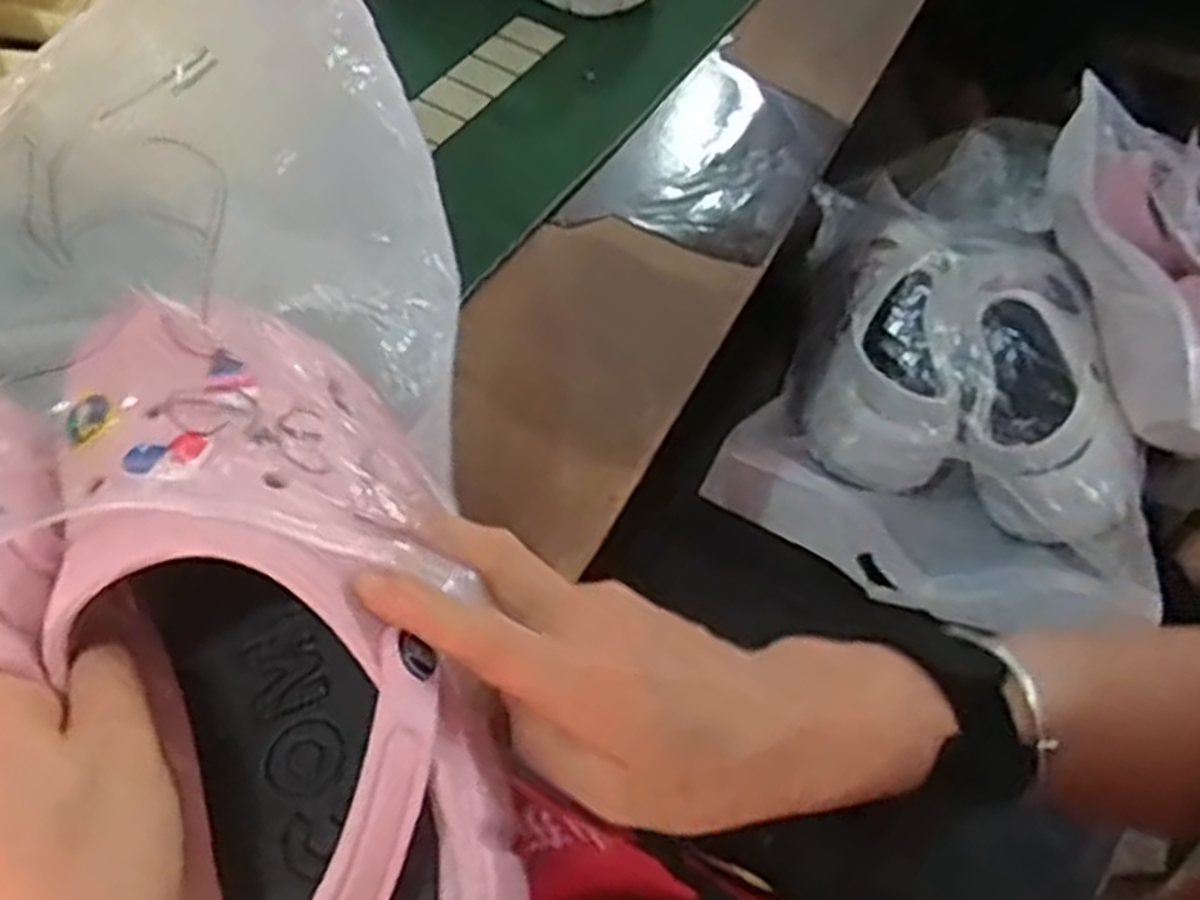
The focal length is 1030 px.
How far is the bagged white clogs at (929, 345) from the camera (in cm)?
79.0
